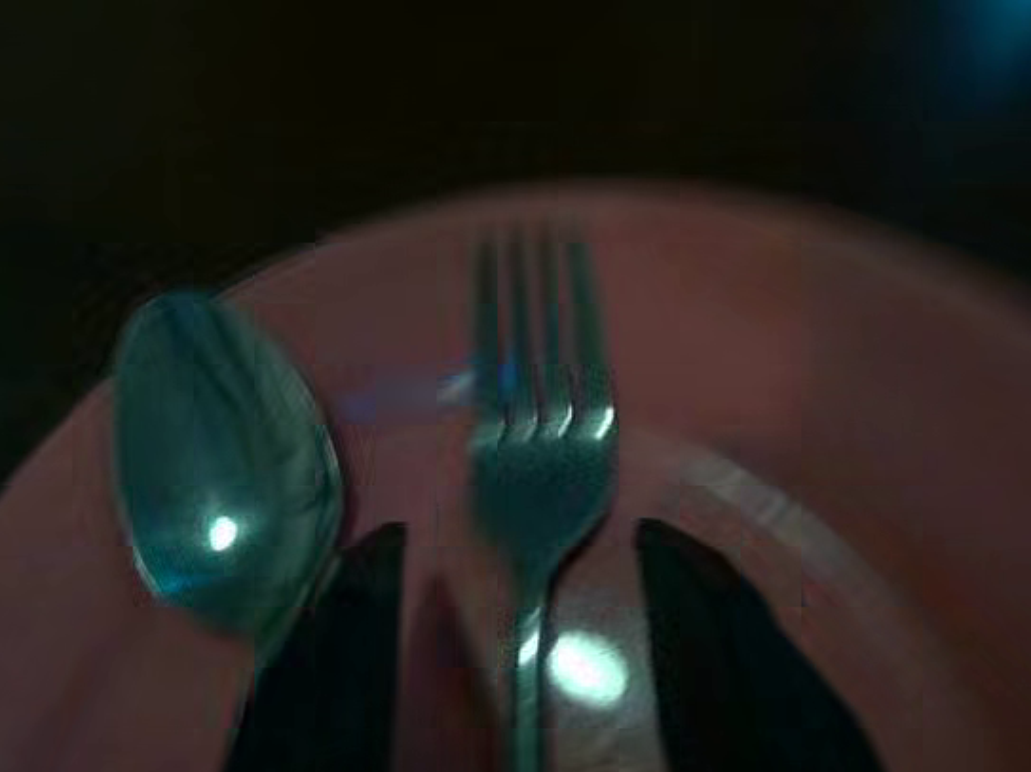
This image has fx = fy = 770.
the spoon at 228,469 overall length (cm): 5.5
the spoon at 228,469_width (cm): 3.6
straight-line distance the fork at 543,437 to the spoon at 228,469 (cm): 5.0
